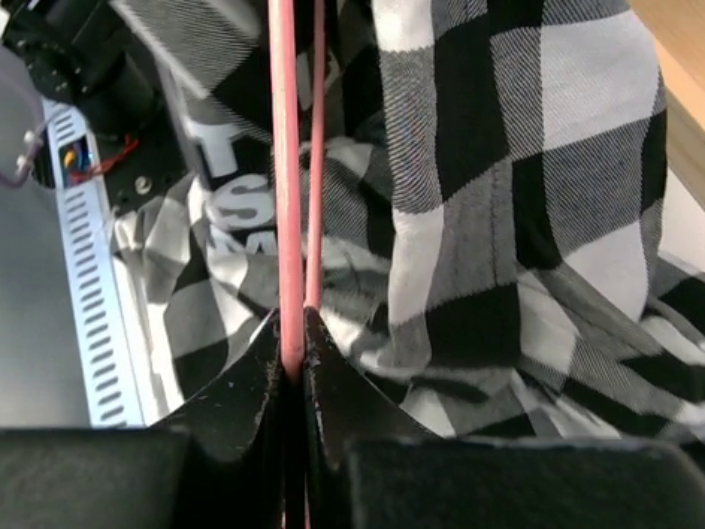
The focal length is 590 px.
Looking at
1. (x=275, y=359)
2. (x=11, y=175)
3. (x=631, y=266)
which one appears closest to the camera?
(x=275, y=359)

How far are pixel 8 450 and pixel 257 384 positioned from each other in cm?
6.3

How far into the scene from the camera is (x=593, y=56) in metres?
0.17

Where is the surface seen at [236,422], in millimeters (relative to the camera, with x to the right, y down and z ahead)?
(-16, 22, 80)

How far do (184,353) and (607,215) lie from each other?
27.0cm

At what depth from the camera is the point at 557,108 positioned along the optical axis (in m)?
0.17

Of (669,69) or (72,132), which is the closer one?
(669,69)

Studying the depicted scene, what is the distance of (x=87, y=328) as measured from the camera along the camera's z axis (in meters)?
0.43

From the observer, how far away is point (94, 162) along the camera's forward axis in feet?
1.62

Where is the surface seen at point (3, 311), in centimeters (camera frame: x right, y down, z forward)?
(-28.1, 3.8, 45.1)

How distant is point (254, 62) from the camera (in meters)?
0.13

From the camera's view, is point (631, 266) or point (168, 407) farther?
point (168, 407)

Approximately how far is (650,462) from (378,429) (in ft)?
0.15

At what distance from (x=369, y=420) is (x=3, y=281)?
0.48m

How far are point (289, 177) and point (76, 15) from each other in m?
0.36

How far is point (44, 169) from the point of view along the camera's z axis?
505mm

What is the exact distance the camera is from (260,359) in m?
0.11

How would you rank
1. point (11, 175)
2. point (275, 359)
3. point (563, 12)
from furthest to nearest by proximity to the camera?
point (11, 175), point (563, 12), point (275, 359)

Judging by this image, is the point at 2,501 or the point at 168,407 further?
the point at 168,407

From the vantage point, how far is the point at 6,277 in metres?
0.46

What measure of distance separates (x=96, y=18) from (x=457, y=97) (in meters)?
0.35

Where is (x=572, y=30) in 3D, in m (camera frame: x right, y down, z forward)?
(0.060, -0.064, 0.160)

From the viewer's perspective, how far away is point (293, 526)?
0.10 m
